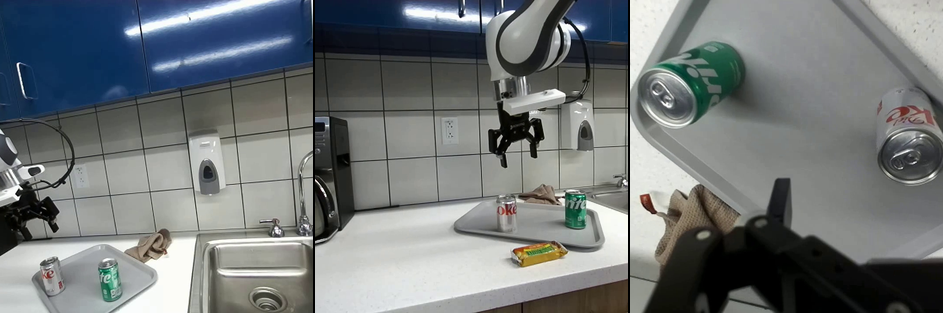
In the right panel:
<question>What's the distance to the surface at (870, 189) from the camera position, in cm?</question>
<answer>39.2</answer>
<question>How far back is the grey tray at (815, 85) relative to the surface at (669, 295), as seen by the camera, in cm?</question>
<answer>26.1</answer>
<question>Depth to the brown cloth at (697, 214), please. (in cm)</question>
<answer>43.6</answer>
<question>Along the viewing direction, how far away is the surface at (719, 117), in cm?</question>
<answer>40.1</answer>
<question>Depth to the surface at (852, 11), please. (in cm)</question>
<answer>29.3</answer>
